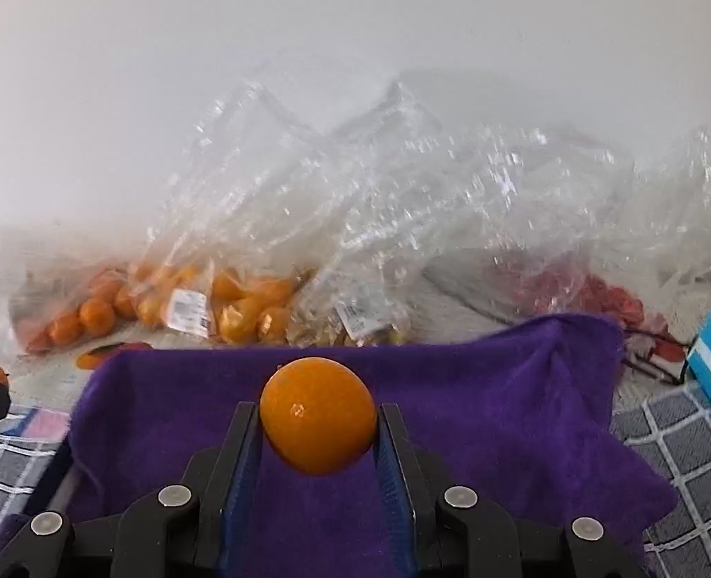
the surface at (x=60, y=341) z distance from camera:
363 mm
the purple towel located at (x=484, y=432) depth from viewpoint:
252 mm
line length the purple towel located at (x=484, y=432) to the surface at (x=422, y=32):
332 mm
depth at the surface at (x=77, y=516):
194 mm
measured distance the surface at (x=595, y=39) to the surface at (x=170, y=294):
486 mm
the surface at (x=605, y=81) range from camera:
339 mm
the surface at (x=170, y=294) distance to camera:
376 mm
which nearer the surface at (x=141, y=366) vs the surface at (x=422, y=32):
the surface at (x=141, y=366)
